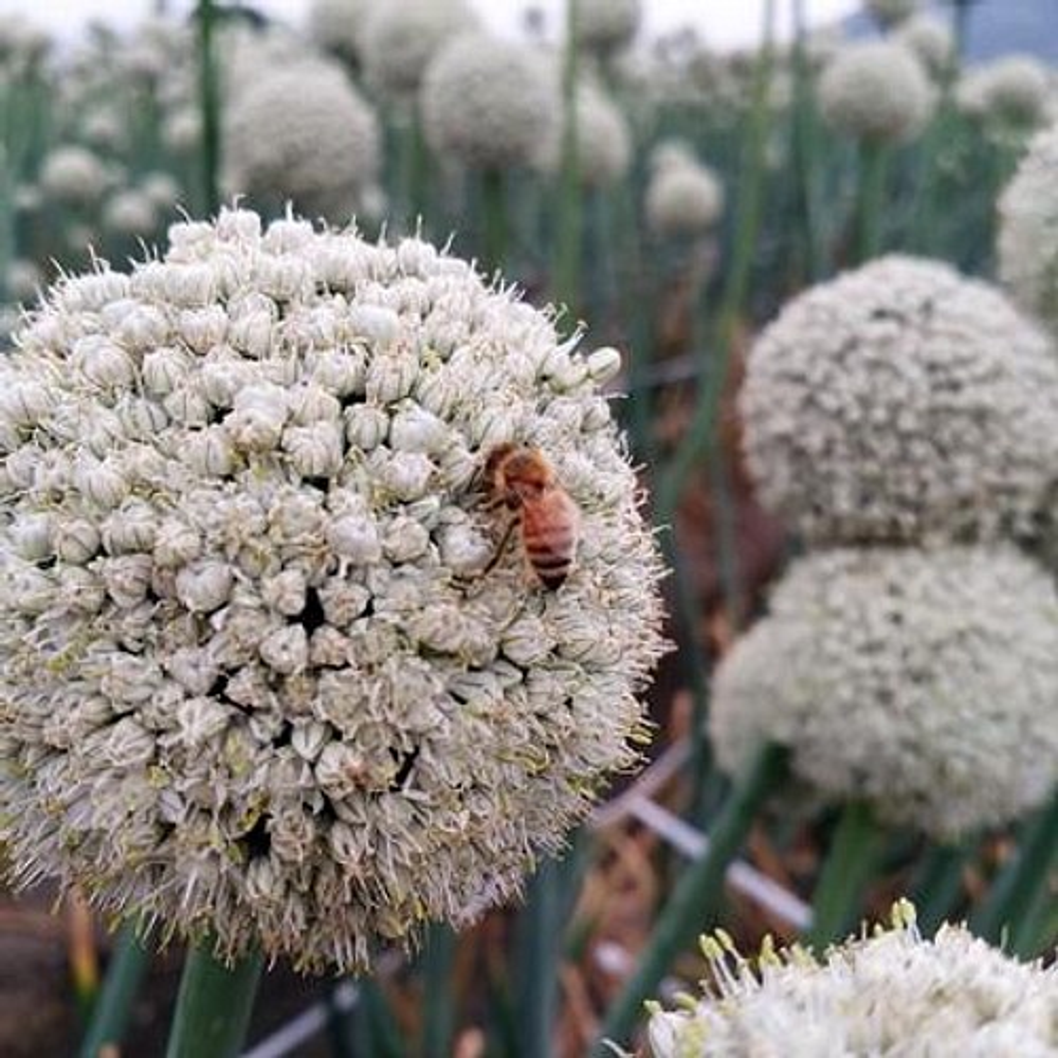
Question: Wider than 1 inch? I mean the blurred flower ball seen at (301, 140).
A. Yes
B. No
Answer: A

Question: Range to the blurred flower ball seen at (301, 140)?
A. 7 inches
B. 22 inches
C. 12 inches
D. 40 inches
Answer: D

